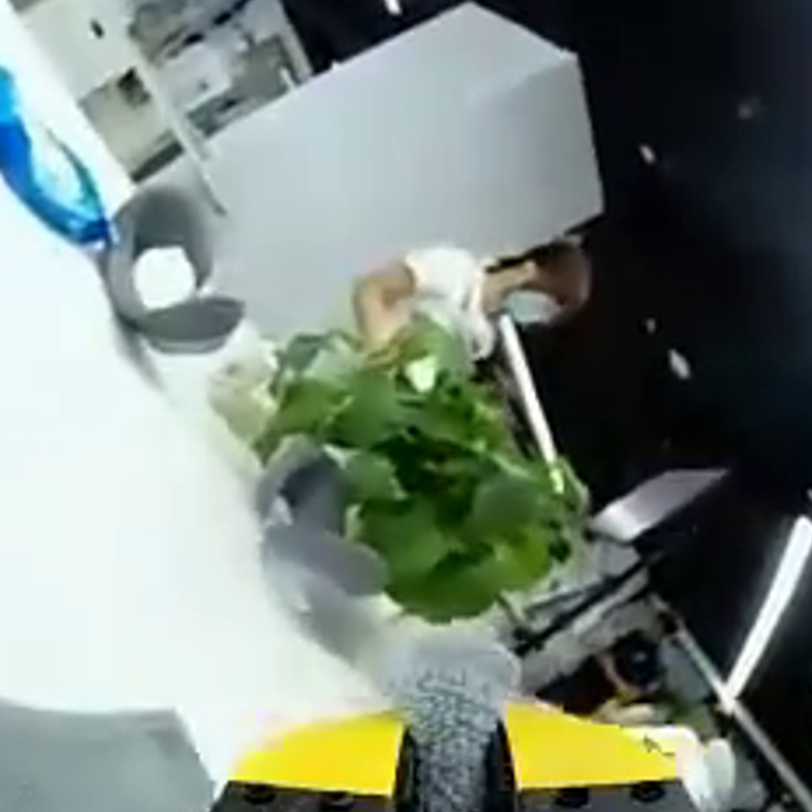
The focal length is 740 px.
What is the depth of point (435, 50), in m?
3.89
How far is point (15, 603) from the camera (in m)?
0.23
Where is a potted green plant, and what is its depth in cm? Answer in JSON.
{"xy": [463, 516], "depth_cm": 71.1}
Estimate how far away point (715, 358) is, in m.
4.19
